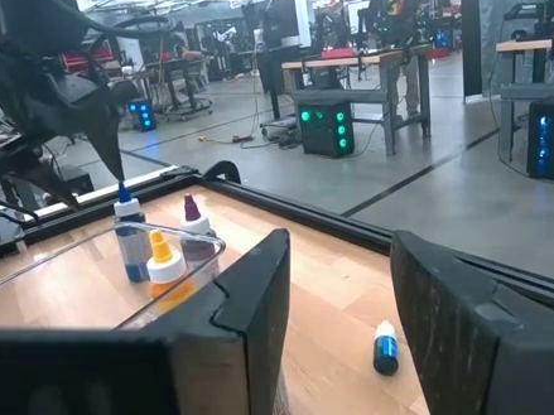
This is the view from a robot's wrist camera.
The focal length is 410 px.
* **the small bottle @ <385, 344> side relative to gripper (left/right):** right
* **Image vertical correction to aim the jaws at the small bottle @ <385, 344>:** down
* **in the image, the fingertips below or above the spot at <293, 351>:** above
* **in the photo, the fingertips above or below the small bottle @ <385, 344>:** above
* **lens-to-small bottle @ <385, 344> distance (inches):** 12
